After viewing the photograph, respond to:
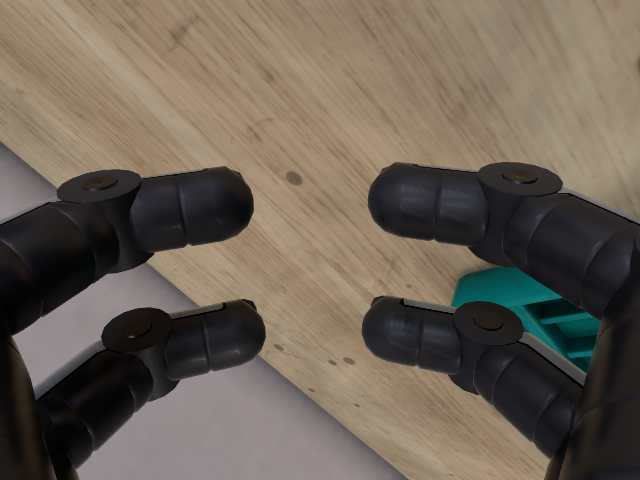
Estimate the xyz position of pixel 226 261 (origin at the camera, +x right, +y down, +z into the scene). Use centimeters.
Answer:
(-8.2, 1.9, 44.6)

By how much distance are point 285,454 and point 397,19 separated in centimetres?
47.4

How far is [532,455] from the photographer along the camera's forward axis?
1.616ft

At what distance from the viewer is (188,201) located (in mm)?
101

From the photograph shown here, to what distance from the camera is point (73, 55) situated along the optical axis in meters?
0.333

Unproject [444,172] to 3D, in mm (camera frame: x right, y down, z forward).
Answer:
(25, -14, 104)

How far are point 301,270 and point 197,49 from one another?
18.9cm

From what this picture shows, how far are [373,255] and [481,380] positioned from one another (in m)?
0.252

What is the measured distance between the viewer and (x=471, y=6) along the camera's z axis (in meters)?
0.219

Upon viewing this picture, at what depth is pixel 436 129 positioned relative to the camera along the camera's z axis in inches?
10.62

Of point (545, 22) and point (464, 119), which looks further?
point (464, 119)

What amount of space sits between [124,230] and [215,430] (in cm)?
46.1

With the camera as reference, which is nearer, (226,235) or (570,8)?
(226,235)

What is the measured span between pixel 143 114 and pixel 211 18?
10.4 cm

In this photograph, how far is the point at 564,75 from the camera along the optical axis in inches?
8.87

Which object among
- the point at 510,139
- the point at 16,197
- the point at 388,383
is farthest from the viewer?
the point at 388,383

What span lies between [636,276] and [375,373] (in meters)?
0.434

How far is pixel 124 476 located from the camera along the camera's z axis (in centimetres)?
44.5

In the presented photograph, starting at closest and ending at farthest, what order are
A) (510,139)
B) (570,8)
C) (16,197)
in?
(570,8) < (510,139) < (16,197)

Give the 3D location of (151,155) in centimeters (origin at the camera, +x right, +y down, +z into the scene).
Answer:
(-12.5, -6.3, 37.8)

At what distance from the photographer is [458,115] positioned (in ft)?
0.850

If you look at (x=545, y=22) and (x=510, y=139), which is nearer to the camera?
(x=545, y=22)

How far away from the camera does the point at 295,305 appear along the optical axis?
1.497 ft
